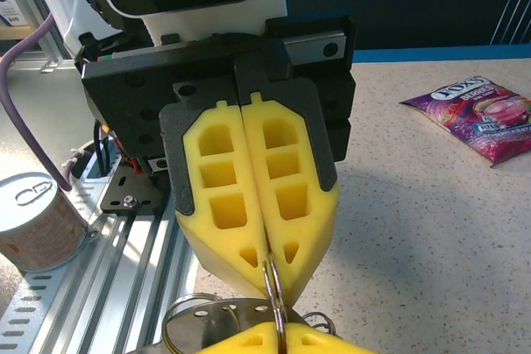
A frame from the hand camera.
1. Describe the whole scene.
A gripper with yellow fingers is above a pale speckled counter, with its tips at some metal rings and a shiny metal piece with holes. A can with a pull tab stands on the left near a metal rail, and a shiny purple and pink packet lies at the upper right. More yellow gripper-like parts show at the bottom edge.
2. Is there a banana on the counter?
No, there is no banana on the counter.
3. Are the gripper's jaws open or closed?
The jaws are closed, with their tips together around thin metal.
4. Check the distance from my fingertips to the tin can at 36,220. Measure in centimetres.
28.8 cm.
